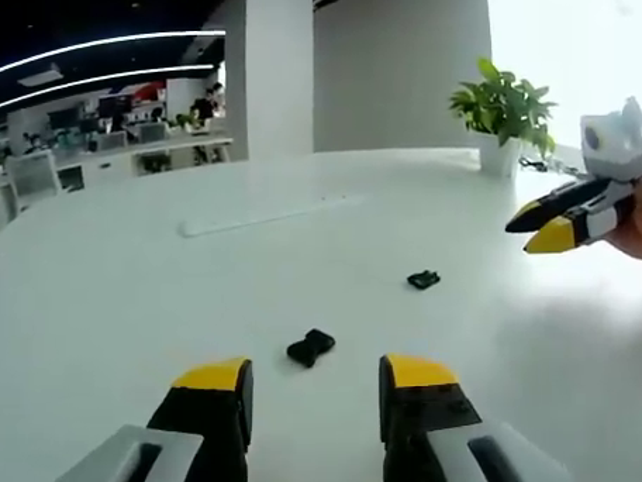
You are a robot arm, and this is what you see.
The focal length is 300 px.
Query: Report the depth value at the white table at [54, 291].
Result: 8.7 inches
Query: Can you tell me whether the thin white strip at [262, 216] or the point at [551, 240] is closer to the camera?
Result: the point at [551, 240]
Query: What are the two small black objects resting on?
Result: On the white table
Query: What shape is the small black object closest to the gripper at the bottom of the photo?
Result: It is shaped a bit like a bow tie, wider at both ends and narrower in the middle.
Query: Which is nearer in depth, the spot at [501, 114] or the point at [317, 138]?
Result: the spot at [501, 114]
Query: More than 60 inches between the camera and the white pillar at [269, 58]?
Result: yep
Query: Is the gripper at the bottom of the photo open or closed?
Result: It is open
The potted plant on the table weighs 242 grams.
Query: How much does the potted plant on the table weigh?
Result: The potted plant weighs 242 grams.
